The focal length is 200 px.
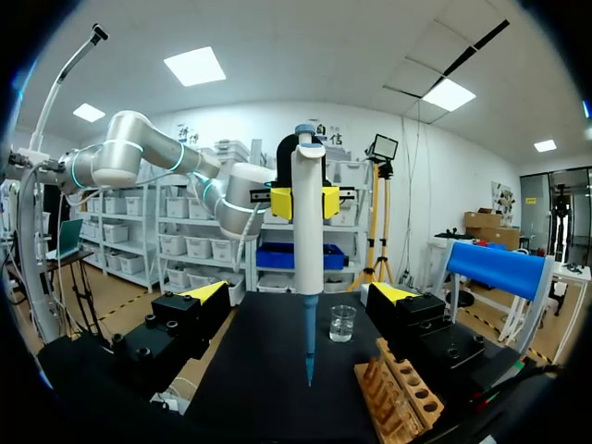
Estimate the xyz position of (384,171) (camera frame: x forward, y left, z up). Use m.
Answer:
(1.996, -0.938, 0.494)

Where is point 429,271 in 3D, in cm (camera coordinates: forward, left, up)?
(239.3, -195.7, -83.9)

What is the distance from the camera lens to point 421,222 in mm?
2462

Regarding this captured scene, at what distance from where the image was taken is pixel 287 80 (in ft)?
6.259

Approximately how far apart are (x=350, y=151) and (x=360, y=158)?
167 mm

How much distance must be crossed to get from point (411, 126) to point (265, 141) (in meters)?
2.218

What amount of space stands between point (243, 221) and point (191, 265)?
2.176m

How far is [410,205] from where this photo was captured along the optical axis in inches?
96.10

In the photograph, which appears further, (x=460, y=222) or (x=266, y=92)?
(x=460, y=222)

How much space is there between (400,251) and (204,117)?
11.139 feet

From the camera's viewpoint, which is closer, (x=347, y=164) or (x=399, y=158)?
(x=347, y=164)

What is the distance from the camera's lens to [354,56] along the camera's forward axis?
140.4cm

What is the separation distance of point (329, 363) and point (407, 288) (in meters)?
0.497

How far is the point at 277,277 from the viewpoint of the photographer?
2.120 metres

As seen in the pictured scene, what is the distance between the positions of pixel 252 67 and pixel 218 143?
0.950 m

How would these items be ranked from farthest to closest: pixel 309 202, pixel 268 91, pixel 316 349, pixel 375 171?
pixel 268 91 → pixel 375 171 → pixel 316 349 → pixel 309 202

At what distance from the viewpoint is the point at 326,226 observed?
185.3cm

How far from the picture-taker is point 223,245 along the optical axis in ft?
6.036

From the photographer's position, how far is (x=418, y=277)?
8.027ft

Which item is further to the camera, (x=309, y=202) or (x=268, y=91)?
(x=268, y=91)

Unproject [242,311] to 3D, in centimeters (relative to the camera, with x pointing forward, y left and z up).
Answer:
(55.4, 18.3, -30.5)

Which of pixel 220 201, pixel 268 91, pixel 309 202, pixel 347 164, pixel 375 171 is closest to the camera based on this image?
pixel 309 202

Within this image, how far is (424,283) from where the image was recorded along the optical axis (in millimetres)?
2274
